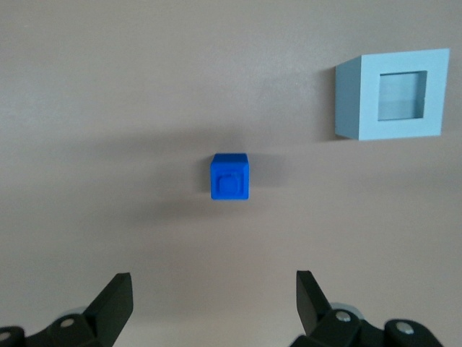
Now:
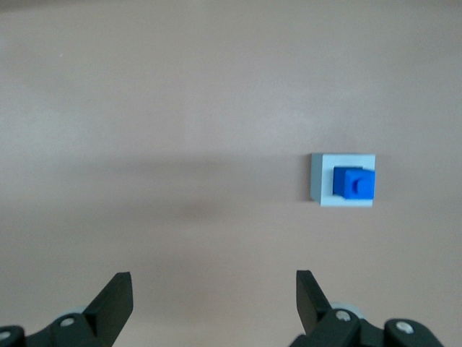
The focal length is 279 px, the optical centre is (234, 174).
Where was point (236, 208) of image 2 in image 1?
hidden
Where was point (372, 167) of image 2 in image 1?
[444, 71]
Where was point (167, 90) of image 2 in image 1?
out of view
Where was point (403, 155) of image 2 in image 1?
out of view
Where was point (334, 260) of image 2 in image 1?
[371, 221]
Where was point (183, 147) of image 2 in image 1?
[138, 72]
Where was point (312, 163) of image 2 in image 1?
[338, 82]
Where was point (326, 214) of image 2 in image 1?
[359, 157]
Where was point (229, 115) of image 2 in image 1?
[204, 13]
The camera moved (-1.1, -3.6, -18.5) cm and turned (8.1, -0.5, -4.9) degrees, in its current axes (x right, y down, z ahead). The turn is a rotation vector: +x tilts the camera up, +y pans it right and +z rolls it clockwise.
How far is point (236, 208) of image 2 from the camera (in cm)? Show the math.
Same point in image 1: hidden, so can't triangulate
Depth by eye ≈ 57.8 cm
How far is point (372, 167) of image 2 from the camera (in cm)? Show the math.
Same point in image 1: (444, 71)
Lens distortion: small
With the camera's turn undone = (444, 71) rotated by (-8.1, 0.5, 4.9) degrees = (446, 131)
Parallax in x = 446 - 372 = 74 px
Pixels from centre = 446 - 234 = 212 px
Depth = (focal length × move right - pixels from centre × move ahead) / parallax = (279 × (-1.1) - 212 × (-18.5)) / 74 = (-306.9 - (-3922)) / 74 = 3615.1 / 74 = 48.9 cm
